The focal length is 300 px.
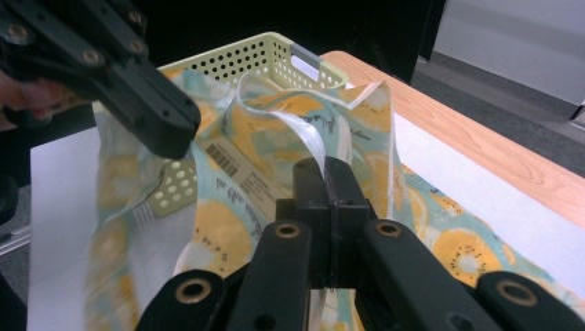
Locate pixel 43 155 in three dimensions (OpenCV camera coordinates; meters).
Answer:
(-0.375, -0.015, 0.449)

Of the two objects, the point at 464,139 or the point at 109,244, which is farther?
the point at 464,139

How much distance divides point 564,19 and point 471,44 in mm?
378

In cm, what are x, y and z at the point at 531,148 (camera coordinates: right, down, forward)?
(97.8, -6.9, 121.3)

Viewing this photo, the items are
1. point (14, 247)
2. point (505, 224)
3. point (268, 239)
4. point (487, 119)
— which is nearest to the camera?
point (268, 239)

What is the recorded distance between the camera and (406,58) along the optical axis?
4.634 feet

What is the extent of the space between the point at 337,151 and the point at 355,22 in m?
1.42

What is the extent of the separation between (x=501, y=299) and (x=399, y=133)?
0.39 metres

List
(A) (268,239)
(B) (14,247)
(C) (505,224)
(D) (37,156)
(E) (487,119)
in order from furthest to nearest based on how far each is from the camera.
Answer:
(E) (487,119) → (B) (14,247) → (D) (37,156) → (C) (505,224) → (A) (268,239)

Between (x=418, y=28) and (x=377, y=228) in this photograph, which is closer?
(x=377, y=228)

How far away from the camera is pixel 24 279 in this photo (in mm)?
1027

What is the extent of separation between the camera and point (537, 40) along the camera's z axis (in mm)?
1280

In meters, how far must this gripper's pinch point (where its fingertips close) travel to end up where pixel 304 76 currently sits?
0.39

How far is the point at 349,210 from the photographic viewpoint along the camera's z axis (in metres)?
0.08

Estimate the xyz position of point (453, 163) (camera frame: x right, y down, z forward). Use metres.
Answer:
(0.200, -0.002, 0.371)

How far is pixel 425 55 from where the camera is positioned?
176.7cm

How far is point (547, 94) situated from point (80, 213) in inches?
68.66

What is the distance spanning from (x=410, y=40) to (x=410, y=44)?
1.9 centimetres

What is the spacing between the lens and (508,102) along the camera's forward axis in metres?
1.42

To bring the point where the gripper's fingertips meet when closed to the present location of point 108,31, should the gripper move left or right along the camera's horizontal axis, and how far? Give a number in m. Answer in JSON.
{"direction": "left", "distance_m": 0.090}

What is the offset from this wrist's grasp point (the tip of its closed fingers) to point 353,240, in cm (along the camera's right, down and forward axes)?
(0.8, 1.3, -3.3)

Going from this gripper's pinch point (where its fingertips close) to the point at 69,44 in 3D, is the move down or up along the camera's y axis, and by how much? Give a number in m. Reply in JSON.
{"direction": "up", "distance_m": 0.053}

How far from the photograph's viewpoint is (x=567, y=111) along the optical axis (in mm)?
1289

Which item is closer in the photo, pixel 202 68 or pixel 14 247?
pixel 202 68

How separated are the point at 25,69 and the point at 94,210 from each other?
1.013ft

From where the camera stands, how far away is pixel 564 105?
1.29 metres

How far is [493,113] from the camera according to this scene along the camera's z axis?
1.38 m
